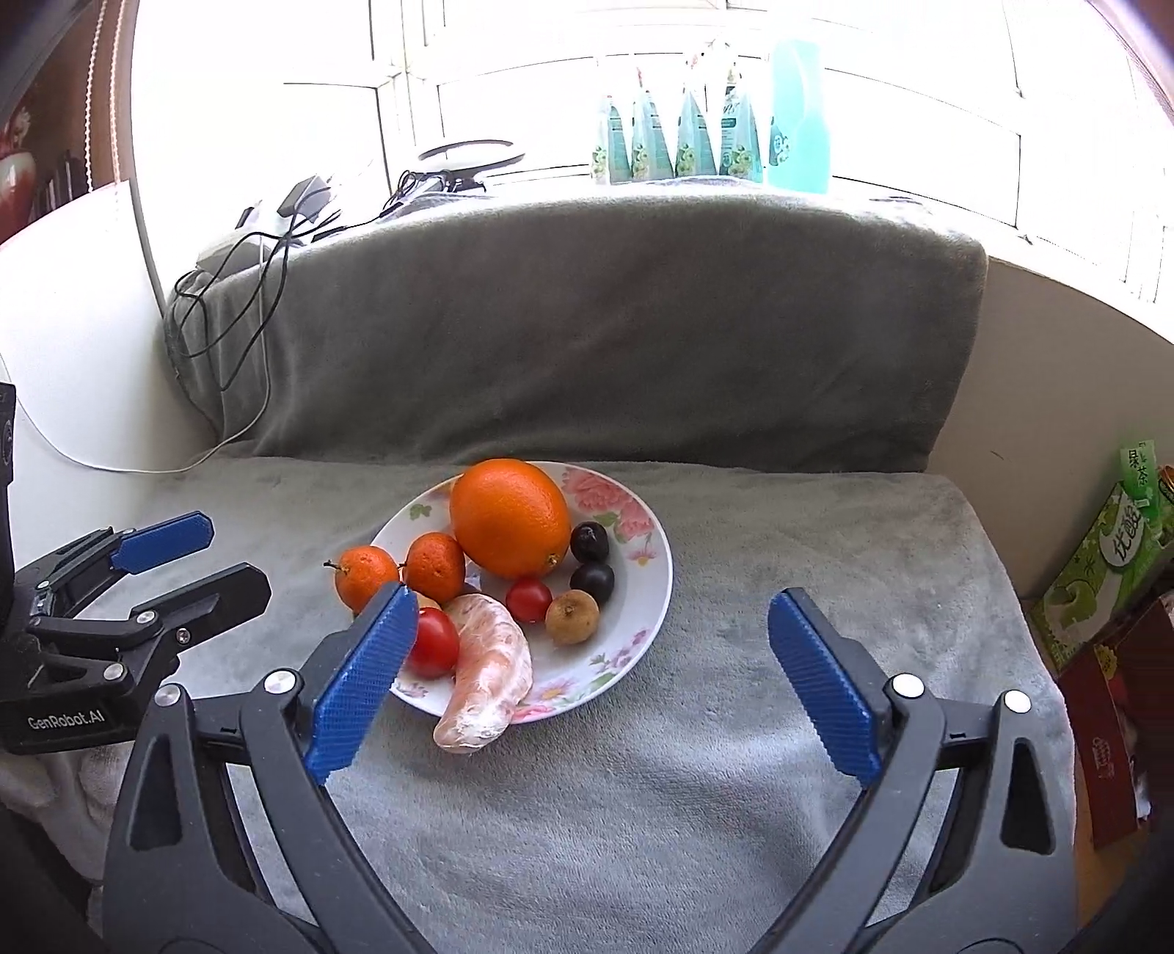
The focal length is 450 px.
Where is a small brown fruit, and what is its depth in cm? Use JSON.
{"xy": [572, 617], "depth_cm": 21.4}
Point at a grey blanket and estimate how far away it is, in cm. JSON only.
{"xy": [662, 816], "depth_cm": 14.6}
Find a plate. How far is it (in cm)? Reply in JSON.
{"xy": [569, 674], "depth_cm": 19.5}
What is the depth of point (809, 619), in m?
0.089
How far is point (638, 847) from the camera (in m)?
0.135
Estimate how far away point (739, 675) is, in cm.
20.0
